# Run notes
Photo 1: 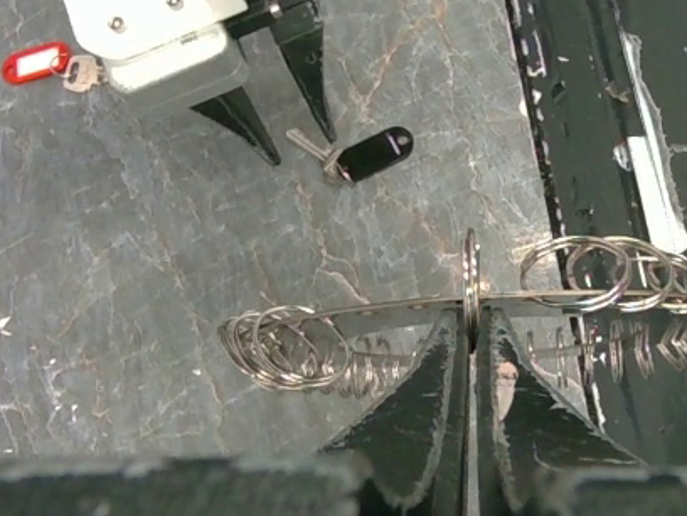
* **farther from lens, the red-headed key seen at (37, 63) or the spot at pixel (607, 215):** the red-headed key seen at (37, 63)
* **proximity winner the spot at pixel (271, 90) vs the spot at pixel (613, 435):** the spot at pixel (613, 435)
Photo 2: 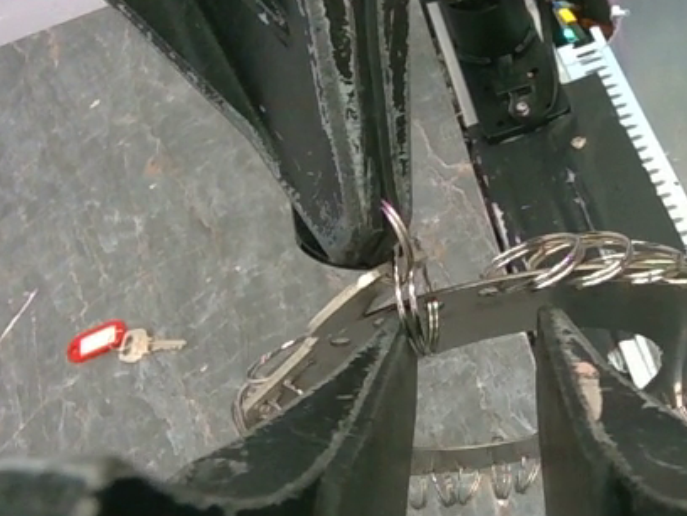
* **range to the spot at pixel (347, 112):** 4.4 in
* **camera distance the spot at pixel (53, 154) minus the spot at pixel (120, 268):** 4.2 in
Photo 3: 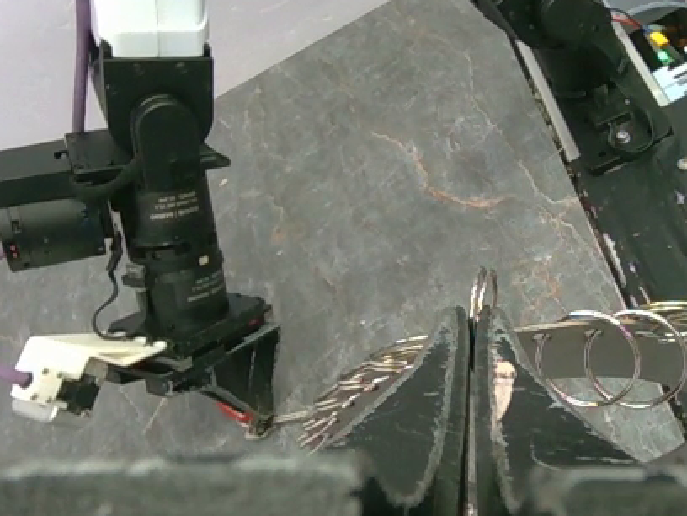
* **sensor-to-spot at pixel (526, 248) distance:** 20.9 in
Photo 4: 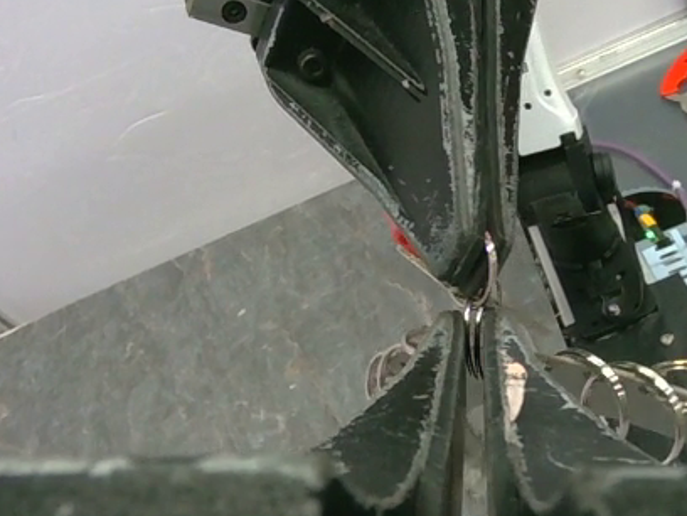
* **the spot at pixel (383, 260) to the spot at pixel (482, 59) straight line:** 25.9 in
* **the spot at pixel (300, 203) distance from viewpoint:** 36.9 in
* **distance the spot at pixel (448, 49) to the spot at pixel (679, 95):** 27.4 in
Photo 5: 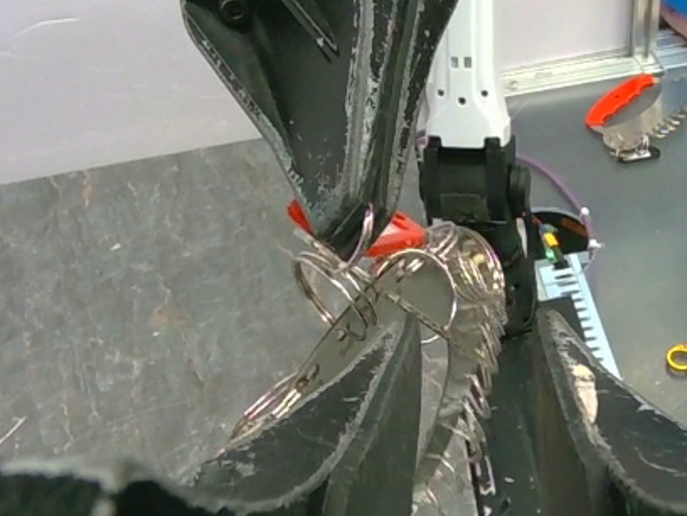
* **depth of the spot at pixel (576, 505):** 2.9 in
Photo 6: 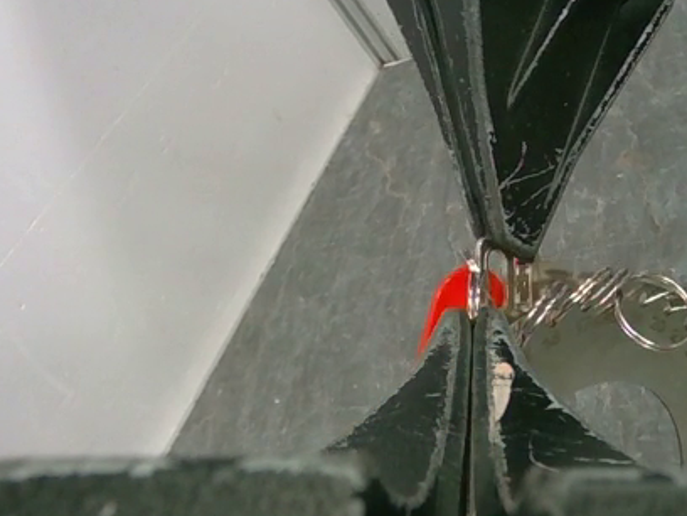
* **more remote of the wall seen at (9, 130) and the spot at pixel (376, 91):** the spot at pixel (376, 91)
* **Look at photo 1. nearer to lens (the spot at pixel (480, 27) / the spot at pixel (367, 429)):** the spot at pixel (367, 429)
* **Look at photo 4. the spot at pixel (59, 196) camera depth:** 38.0 in
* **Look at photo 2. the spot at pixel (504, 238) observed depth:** 19.7 in
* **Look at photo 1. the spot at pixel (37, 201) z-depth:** 19.4 in
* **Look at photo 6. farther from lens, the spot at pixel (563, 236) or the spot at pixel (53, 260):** the spot at pixel (53, 260)
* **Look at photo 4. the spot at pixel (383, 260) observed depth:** 31.3 in
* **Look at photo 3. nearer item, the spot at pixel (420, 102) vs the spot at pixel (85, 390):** the spot at pixel (85, 390)
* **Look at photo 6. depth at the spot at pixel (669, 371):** 7.0 in
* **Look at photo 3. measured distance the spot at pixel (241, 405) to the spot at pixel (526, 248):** 9.4 in
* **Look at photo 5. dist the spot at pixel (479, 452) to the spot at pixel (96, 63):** 24.4 in
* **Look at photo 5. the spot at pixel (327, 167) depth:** 5.6 in
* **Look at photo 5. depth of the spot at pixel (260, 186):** 33.0 in
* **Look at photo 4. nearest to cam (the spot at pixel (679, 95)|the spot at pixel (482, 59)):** the spot at pixel (482, 59)
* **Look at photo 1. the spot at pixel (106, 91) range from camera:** 19.7 in
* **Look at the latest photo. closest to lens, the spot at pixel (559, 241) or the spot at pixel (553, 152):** the spot at pixel (553, 152)
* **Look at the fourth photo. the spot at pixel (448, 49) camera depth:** 5.3 in
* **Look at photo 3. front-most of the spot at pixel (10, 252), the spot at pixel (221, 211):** the spot at pixel (10, 252)
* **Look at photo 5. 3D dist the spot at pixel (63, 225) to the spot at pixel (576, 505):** 33.7 in
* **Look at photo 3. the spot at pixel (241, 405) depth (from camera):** 21.9 in
